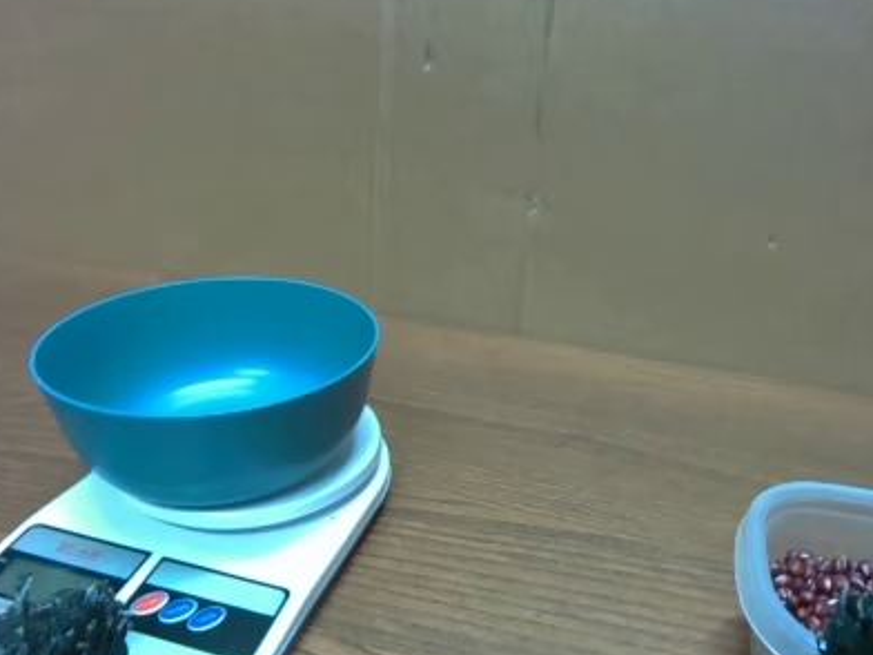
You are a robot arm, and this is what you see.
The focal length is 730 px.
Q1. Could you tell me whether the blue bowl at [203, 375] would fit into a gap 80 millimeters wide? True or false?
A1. false

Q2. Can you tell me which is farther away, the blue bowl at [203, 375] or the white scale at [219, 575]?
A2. the blue bowl

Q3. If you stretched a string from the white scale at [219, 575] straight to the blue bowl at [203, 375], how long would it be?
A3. 15.4 centimeters

